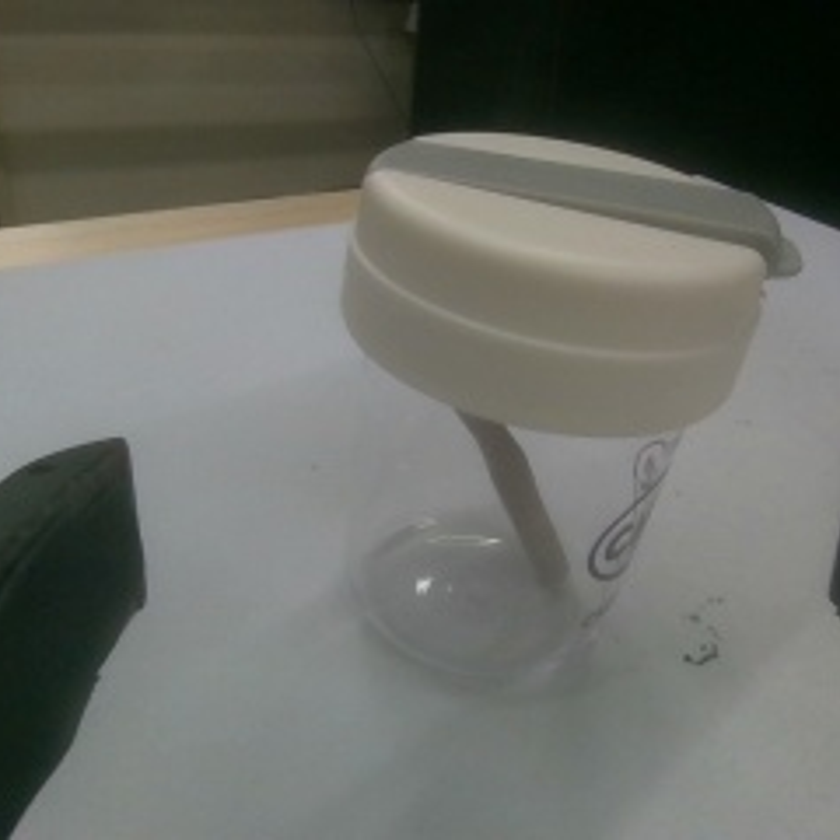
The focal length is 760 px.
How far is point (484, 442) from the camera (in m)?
0.14
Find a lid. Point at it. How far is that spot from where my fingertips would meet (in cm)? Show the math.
Where the fingertips would meet: at (474, 470), depth ≈ 11.4 cm
Lid: at (554, 271), depth ≈ 11.8 cm
Ahead = object depth - fingertip depth = 11.8 - 11.4 = 0.4 cm
Right of the fingertips ≈ 1.3 cm
Down from the fingertips ≈ -3.1 cm
Total distance = √(ahead² + right² + down²) = √(0.4² + 1.3² + (-3.1)²) = 3.4 cm
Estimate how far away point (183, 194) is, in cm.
155.1
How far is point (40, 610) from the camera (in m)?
0.07
